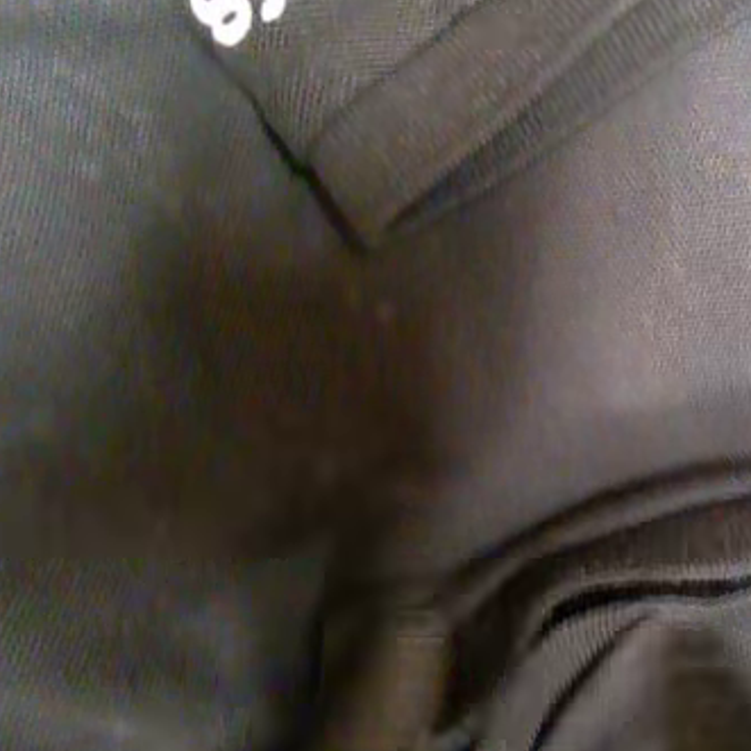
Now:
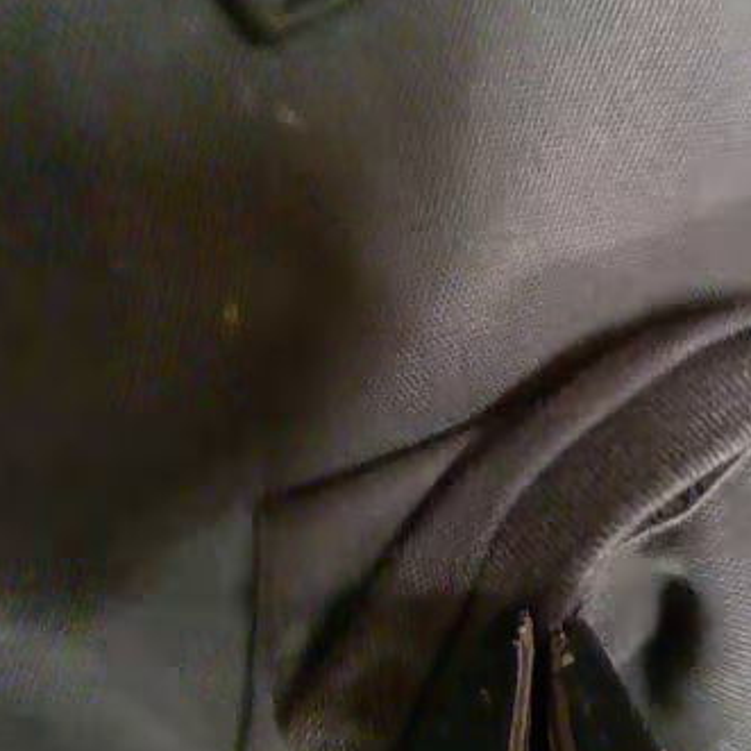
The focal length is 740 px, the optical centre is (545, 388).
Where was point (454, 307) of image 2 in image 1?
[521, 460]
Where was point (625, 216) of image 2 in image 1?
[675, 384]
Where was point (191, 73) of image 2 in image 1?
[316, 270]
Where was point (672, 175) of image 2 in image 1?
[719, 349]
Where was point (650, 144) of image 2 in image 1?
[698, 322]
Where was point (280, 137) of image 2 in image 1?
[381, 318]
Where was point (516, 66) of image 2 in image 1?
[579, 261]
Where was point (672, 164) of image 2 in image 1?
[719, 340]
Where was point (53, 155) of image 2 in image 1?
[205, 332]
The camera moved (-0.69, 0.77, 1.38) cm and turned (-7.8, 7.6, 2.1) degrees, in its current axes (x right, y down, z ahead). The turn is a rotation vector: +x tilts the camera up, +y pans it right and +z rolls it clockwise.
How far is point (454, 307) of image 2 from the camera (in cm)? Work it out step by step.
In image 1: (521, 460)
Lens distortion: small
Corrected for the turn = (521, 460) rotated by (7.8, -7.6, -2.1) degrees = (423, 362)
Disparity in y = 362 - 307 = 55 px
Pixels from centre = 362 - 388 = -26 px
Depth = (focal length × move down - pixels from centre × move ahead) / disparity = (740 × 0.77 - (-26) × 1.38) / 55 = (569.8 - (-35.88)) / 55 = 605.68 / 55 = 11.0 cm
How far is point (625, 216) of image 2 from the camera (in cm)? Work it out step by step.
In image 1: (675, 384)
Lens distortion: small
Corrected for the turn = (675, 384) rotated by (7.8, -7.6, -2.1) degrees = (574, 280)
Disparity in y = 280 - 216 = 64 px
Pixels from centre = 280 - 388 = -108 px
Depth = (focal length × move down - pixels from centre × move ahead) / disparity = (740 × 0.77 - (-108) × 1.38) / 64 = (569.8 - (-149.04)) / 64 = 718.84 / 64 = 11.2 cm
